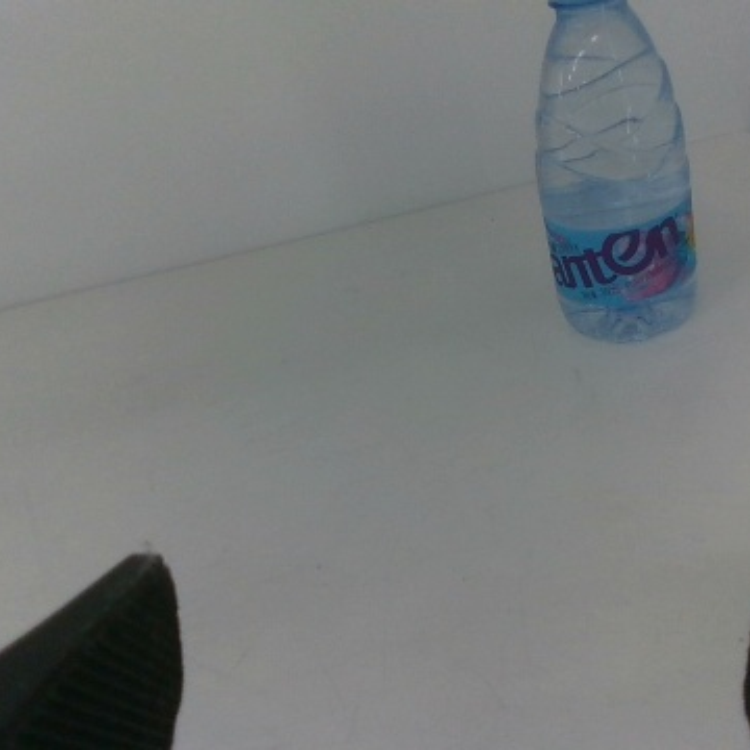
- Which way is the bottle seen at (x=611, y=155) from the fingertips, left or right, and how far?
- Right: 0.075m
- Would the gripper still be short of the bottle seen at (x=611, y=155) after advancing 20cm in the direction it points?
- Yes
